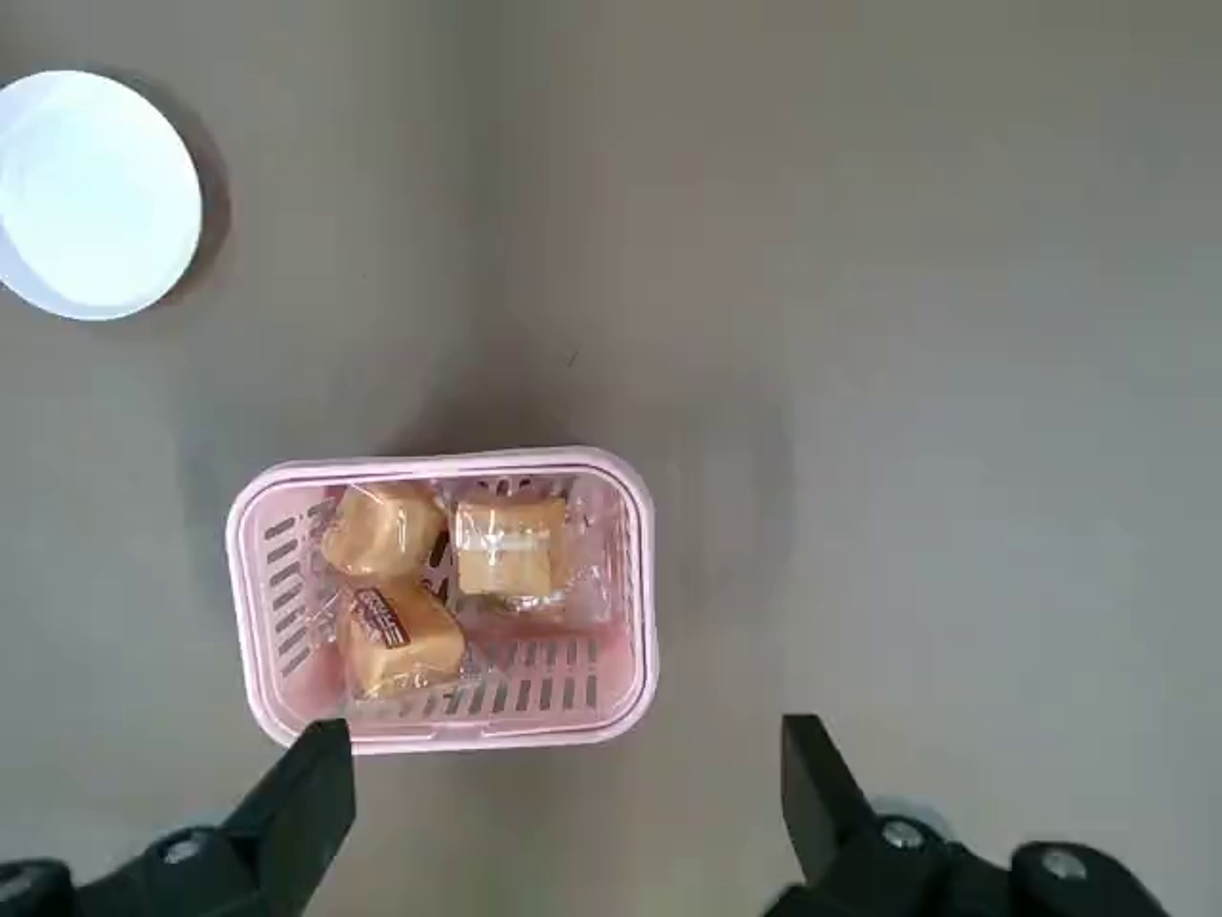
The white plate at 100,182 never gets reached by a sideways scan starting at the image centre if the scan goes which way, right or left?
Answer: Right
To push the white plate at 100,182 out of the shot without it ever being centred, should the camera turn right or left?
Answer: Right
